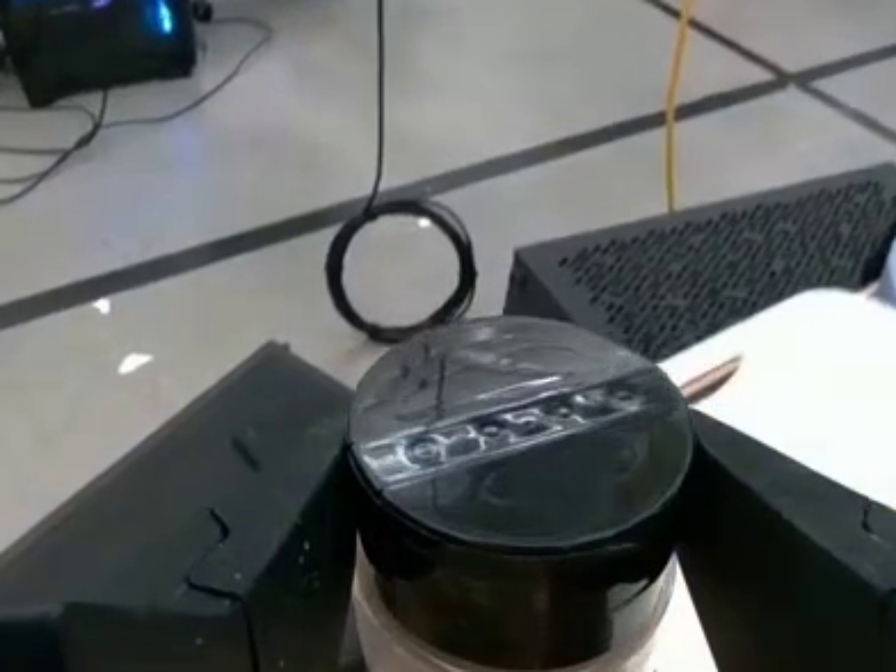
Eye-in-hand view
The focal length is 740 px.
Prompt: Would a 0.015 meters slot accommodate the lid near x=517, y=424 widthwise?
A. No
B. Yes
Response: A

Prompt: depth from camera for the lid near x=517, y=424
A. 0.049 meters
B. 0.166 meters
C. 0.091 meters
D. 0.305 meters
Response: C

